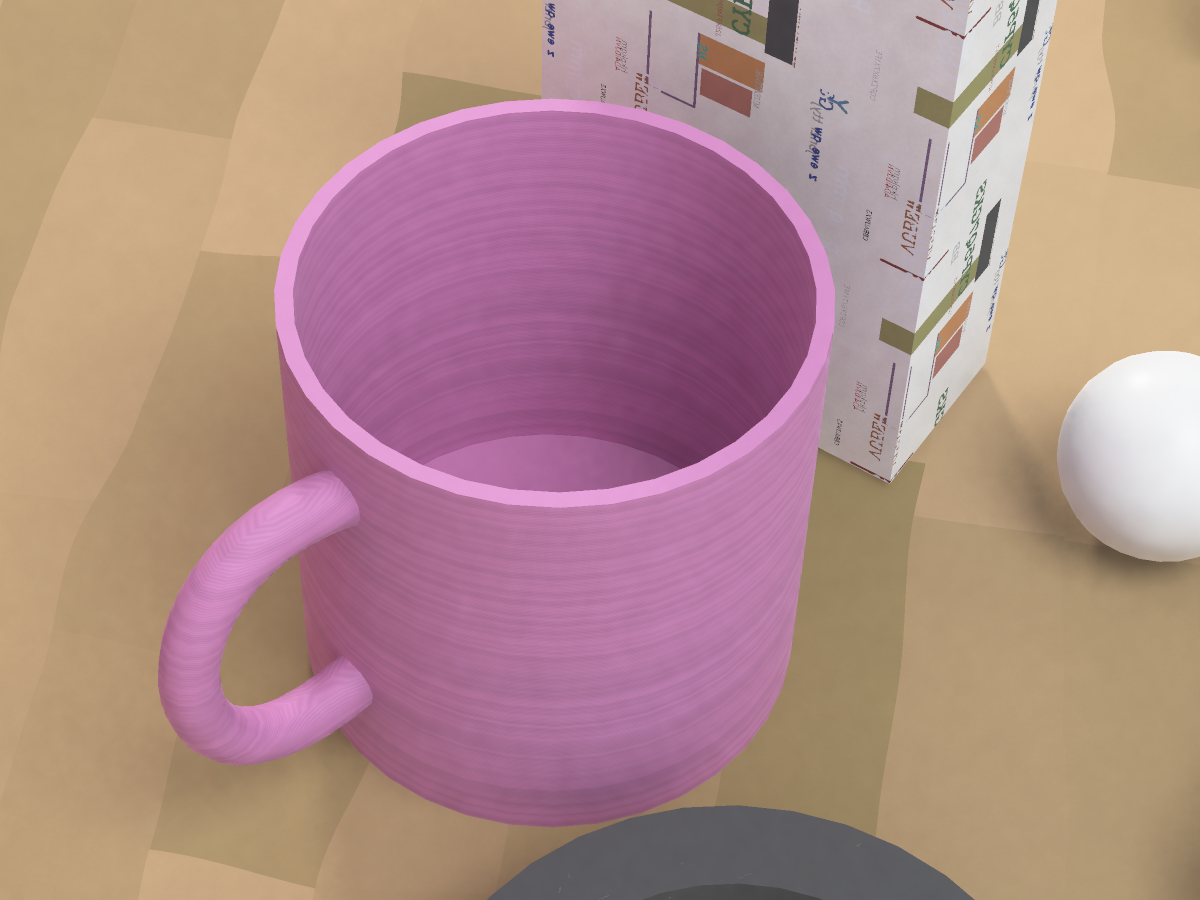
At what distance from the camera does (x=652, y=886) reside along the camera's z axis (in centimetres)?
44.4

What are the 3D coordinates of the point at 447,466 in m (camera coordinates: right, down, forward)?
(-0.030, 0.003, 0.526)

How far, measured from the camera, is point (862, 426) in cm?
52.4

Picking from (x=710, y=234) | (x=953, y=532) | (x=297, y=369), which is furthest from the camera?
(x=953, y=532)

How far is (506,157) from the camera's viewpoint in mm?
474

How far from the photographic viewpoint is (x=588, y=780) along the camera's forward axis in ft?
1.537

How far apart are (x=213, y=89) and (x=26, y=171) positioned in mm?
46

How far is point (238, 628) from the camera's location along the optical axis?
505 millimetres

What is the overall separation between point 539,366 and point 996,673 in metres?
0.104

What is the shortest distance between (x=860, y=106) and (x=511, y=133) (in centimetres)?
6.0

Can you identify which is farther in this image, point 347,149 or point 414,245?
point 347,149

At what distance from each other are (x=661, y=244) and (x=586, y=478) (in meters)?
0.060

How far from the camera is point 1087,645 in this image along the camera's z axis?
0.507 m

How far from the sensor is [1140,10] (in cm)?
62.5

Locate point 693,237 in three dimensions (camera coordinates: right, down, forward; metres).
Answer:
(0.017, -0.038, 0.479)

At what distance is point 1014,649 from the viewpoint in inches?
19.93

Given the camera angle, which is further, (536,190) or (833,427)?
(833,427)
